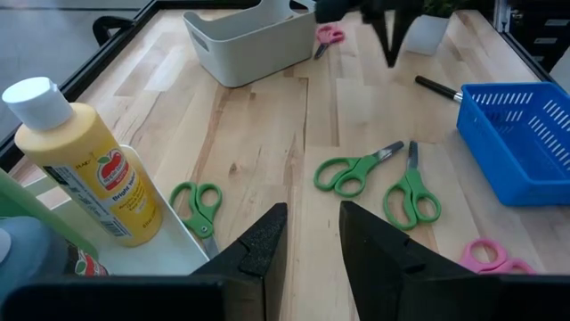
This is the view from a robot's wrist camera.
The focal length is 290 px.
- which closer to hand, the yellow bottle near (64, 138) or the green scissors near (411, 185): the yellow bottle
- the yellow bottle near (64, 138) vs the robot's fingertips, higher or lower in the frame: higher
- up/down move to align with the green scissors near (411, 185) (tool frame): down: 0.074 m
